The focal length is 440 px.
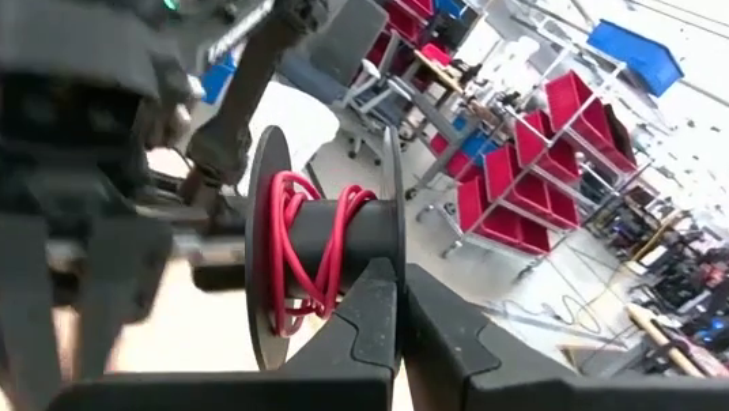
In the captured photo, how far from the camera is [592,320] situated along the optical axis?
398.6cm

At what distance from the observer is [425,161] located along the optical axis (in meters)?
4.186

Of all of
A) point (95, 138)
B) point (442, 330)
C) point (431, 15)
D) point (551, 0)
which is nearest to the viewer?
point (442, 330)

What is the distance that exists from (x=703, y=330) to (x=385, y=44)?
3024 millimetres

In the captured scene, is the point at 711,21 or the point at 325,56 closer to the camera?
the point at 325,56

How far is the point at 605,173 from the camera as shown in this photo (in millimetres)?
3550

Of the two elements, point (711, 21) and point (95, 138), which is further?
point (711, 21)

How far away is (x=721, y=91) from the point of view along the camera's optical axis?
3810mm

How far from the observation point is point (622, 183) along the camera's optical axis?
3586 mm

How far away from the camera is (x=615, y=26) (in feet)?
9.587

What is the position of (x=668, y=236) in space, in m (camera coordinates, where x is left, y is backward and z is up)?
(-2.982, -4.344, -0.300)

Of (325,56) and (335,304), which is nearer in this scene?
(335,304)

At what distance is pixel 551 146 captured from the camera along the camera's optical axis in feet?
9.959

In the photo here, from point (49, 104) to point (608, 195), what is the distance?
4.153m

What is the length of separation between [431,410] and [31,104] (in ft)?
0.498

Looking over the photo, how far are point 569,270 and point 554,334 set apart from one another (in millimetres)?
1192

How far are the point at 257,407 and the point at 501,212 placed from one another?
3.538 m

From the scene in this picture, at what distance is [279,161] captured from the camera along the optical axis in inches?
5.10

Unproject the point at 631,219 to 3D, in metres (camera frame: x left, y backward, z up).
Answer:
(-2.727, -4.518, -0.146)

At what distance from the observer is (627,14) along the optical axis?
4041 millimetres

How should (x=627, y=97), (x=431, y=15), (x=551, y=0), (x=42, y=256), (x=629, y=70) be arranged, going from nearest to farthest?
1. (x=42, y=256)
2. (x=629, y=70)
3. (x=627, y=97)
4. (x=431, y=15)
5. (x=551, y=0)

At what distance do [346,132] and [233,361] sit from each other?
353.1cm

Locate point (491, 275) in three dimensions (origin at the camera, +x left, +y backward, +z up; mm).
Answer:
(-1041, -3630, -574)
